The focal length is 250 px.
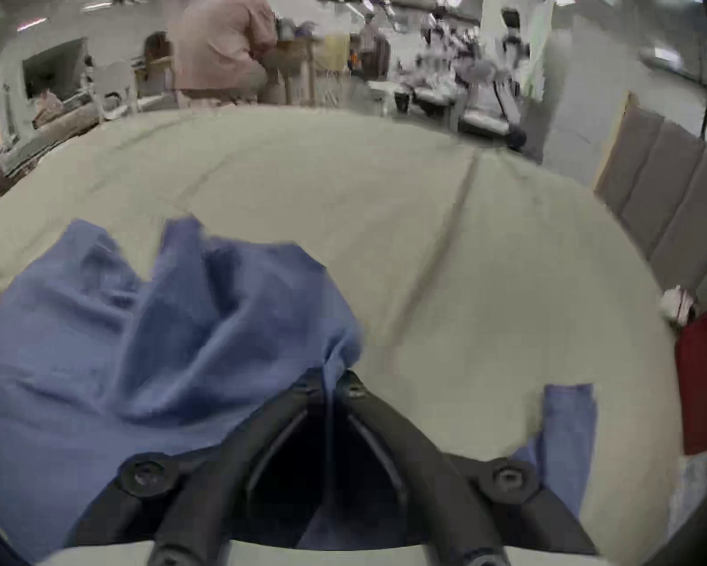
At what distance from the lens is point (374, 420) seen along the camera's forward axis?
2.95 inches

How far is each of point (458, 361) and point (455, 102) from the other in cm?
373.1

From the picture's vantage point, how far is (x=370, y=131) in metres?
0.482

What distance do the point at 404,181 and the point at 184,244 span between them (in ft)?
0.951

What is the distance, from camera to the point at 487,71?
167.4cm

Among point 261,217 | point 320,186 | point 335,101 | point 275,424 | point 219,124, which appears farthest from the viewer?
point 335,101

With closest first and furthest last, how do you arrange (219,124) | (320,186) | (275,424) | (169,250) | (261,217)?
(275,424), (169,250), (261,217), (320,186), (219,124)

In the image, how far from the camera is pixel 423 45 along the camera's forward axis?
6.873 feet

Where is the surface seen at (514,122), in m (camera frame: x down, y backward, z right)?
(-1.517, -1.844, 1.629)

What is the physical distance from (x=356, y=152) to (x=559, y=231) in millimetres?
363

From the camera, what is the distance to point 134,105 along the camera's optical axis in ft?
2.702

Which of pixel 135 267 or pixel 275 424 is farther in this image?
pixel 135 267

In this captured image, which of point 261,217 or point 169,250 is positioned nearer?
point 169,250

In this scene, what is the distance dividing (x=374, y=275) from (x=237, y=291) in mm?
112

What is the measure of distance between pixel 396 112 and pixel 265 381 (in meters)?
3.407

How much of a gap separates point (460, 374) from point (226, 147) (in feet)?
1.501

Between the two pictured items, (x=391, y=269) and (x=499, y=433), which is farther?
(x=391, y=269)

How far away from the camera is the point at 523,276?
23.7cm

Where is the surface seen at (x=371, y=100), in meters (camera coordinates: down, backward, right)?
(-2.788, -3.236, 0.323)

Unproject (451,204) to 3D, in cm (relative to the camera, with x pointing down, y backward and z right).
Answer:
(-10.0, -30.8, 13.0)

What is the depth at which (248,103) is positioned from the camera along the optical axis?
1.130 meters

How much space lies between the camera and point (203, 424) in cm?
10.6

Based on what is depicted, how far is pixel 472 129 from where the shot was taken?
1961 mm
